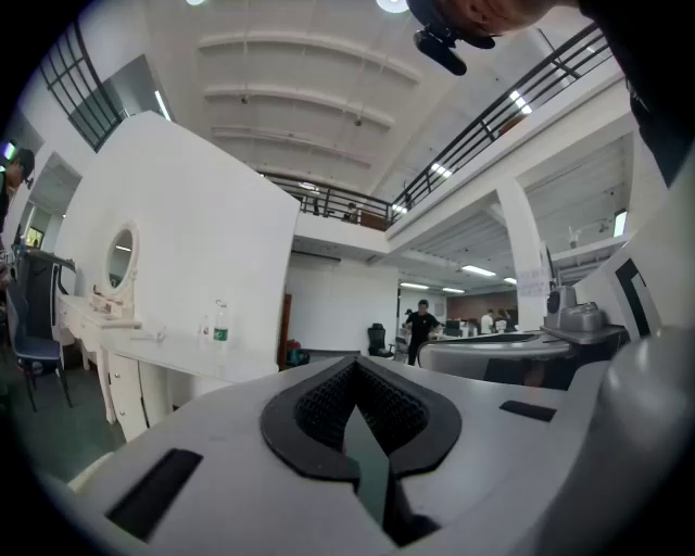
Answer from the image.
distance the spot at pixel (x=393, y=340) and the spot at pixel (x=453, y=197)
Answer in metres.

3.71 metres

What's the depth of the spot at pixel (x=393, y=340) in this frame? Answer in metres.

4.23 metres

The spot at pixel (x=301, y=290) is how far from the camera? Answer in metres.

3.75 metres

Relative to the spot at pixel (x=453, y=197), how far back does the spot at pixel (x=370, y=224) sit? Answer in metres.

1.72 metres

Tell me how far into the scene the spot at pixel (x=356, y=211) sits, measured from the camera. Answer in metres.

3.51 metres

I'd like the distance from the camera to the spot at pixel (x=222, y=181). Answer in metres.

1.15 metres

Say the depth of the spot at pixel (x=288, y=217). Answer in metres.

1.30 metres

